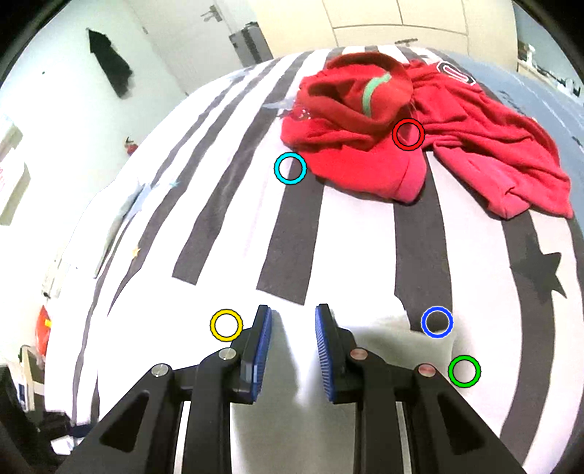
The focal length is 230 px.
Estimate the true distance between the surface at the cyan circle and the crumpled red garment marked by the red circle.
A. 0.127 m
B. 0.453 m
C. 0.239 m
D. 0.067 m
A

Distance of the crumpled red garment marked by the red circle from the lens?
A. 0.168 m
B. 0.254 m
A

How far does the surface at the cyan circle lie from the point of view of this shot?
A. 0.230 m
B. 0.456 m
A

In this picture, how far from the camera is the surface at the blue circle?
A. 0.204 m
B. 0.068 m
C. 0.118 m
C

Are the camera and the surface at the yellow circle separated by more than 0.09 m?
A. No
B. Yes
B

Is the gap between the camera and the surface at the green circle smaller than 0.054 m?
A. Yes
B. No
B

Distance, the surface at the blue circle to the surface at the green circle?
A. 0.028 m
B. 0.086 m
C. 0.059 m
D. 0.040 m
D

